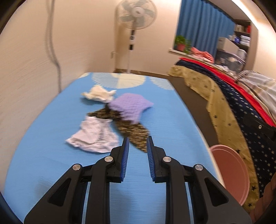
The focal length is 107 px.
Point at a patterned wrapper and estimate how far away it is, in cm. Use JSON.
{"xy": [131, 131], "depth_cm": 23.4}
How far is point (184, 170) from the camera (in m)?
0.07
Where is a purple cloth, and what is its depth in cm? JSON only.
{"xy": [132, 106], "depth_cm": 24.3}
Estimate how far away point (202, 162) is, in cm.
18.4
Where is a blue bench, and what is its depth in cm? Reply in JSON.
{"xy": [52, 155], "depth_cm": 14.8}
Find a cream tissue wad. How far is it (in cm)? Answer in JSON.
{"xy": [99, 94], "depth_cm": 30.6}
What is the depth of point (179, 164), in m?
0.07
